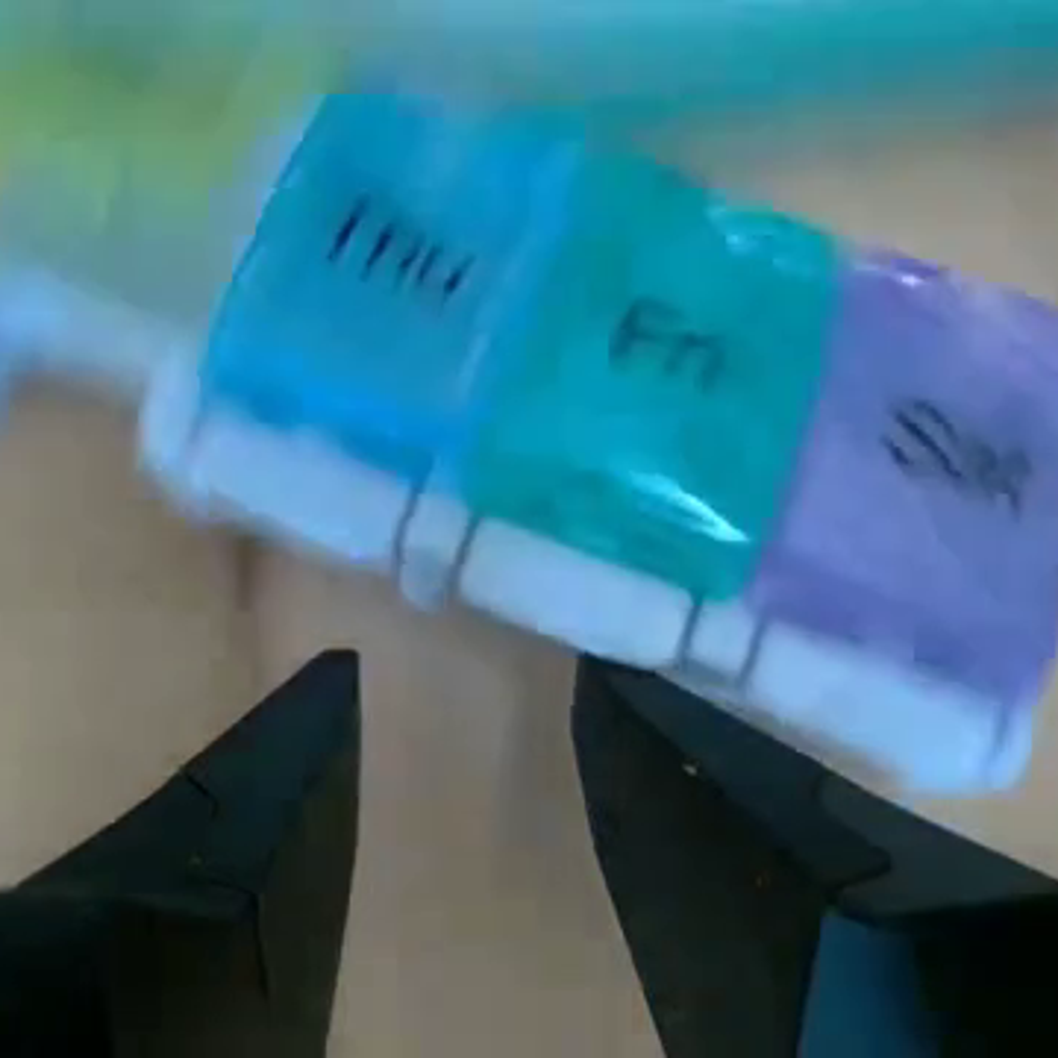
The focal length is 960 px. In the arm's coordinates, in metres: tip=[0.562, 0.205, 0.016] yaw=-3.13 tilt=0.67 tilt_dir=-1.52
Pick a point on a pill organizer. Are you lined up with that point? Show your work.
Pill organizer: at (633, 427)
Going straight down, the gripper lands at: (477, 710)
Offset right in the picture ≈ 0.015 m
Offset up in the picture ≈ 0.025 m
Picture right, in the arm's axes = (cos(yaw), sin(yaw)) = (cos(-3.13), sin(-3.13)) = (-1.000, -0.012)
Picture up, in the arm's axes = (-sin(yaw), cos(yaw)) = (0.012, -1.000)
Move = offset right · picture right + offset up · picture up = 0.015 · (-1.000, -0.012) + 0.025 · (0.012, -1.000) = (-0.015, -0.025) m
New position = tip + move = (0.562, 0.205) + (-0.015, -0.025) = (0.547, 0.180) m
Length of the move = √((-0.015)² + (-0.025)²) = 0.029 m
Lined up (within 0.02 m)? 0.029 ≥ 0.02, so no
